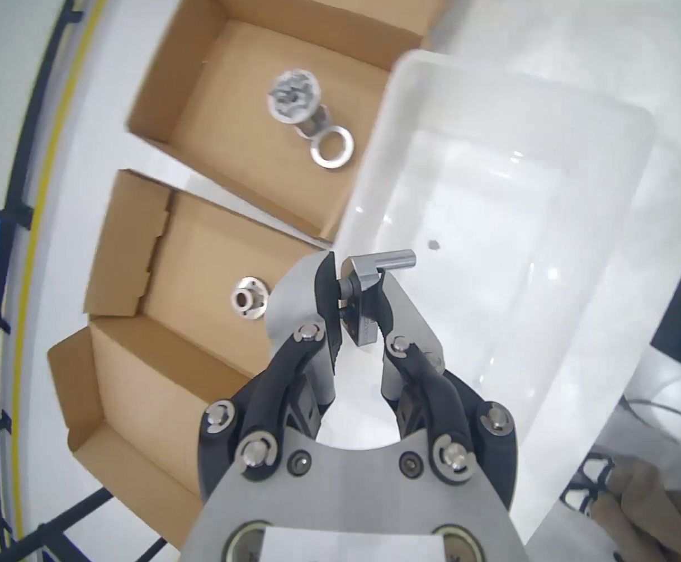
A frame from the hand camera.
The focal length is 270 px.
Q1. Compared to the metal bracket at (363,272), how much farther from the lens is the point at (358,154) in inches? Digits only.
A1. 6.9

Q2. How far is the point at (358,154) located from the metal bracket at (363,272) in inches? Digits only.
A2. 8.9

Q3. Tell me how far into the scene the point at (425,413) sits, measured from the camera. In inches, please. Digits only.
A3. 2.8

